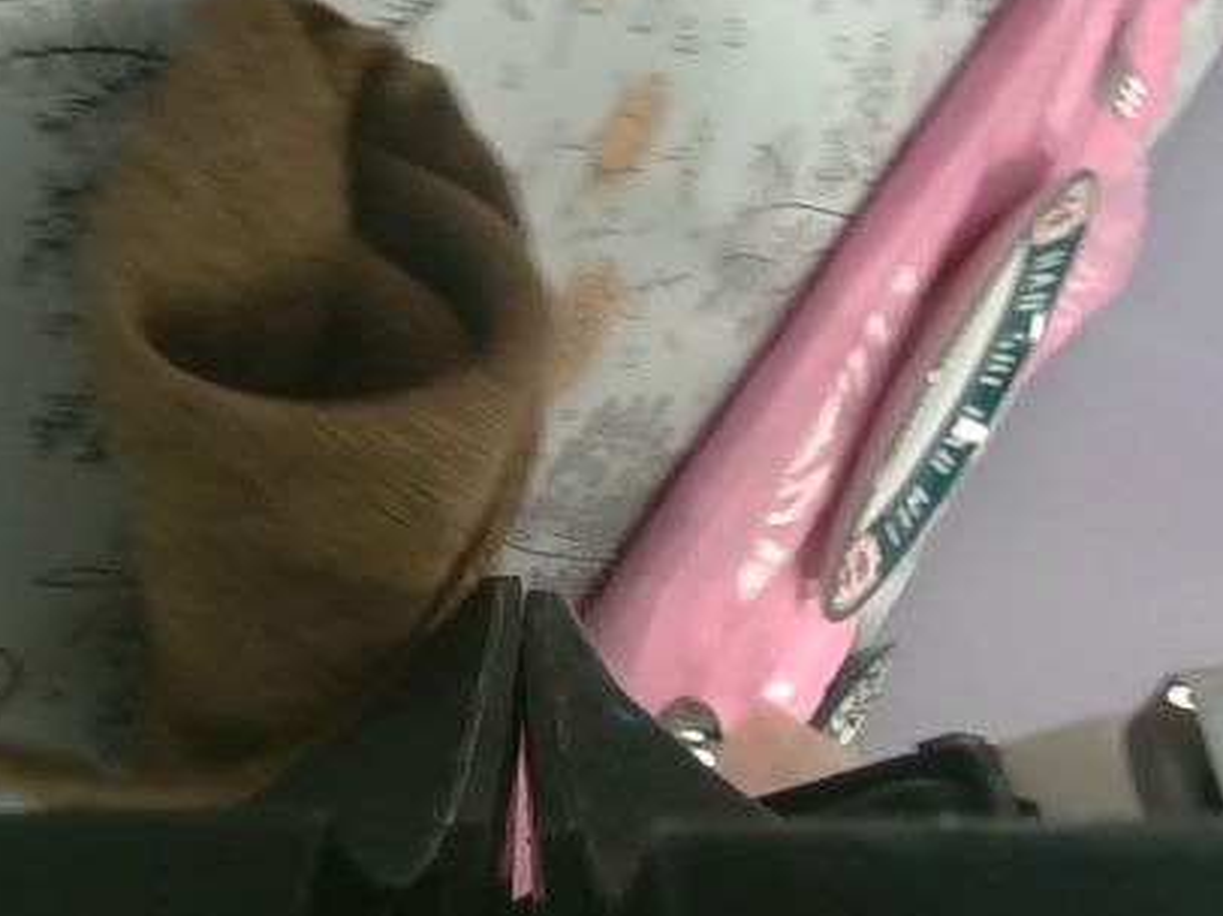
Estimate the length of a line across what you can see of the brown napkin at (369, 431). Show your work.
Physical size ≈ 4.0 cm
Endpoints: (97, 372), (527, 465)
Apparent size = √((527 − 97)² + (465 − 372)²) = 440 px
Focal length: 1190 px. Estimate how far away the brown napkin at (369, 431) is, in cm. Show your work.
Distance from the camera = focal length × physical size / apparent size = 1190 × 4.0 / 440 = 10.8 cm
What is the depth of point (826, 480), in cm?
40.3
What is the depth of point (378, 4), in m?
0.135
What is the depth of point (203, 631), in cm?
11.2
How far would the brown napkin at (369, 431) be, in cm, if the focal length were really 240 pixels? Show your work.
Distance from the camera = focal length × physical size / apparent size = 240 × 4.0 / 440 = 2.2 cm
